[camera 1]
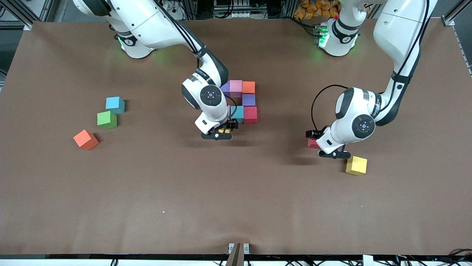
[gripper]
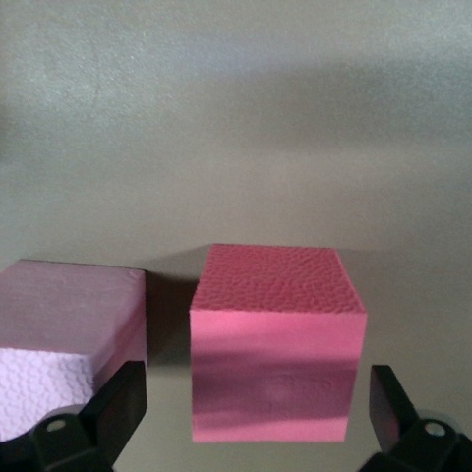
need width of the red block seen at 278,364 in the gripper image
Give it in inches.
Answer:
2in.
